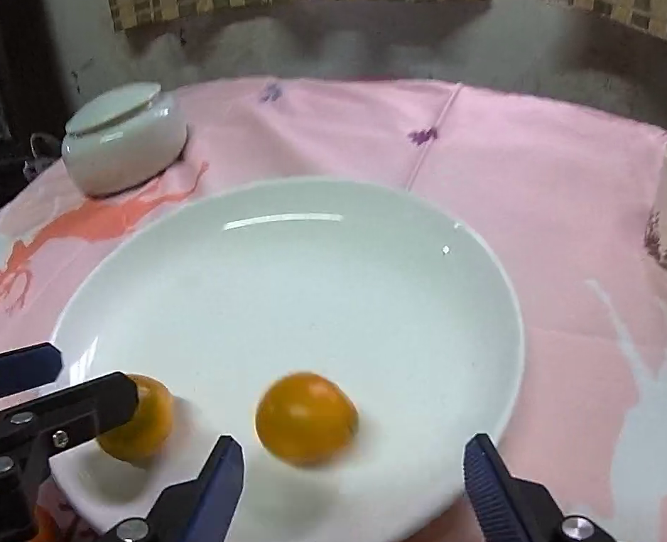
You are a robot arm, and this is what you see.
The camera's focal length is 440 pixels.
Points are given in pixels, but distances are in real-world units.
Measured point to point, pixel column 104, row 174 and pixel column 522, row 472 are 42.5 centimeters apart.
In camera coordinates, pixel column 548, row 468 has a depth of 16.6 centimeters.
The photo places pixel column 334, row 138 at a depth of 40.5 centimeters.
From the lens, pixel column 104, row 174 is about 38.5 centimeters away.
The estimated depth of pixel column 522, row 472 from the camera is 16.7 centimeters.
Of pixel column 503, row 185 and pixel column 420, row 295, the one with the larger depth is pixel column 503, row 185.
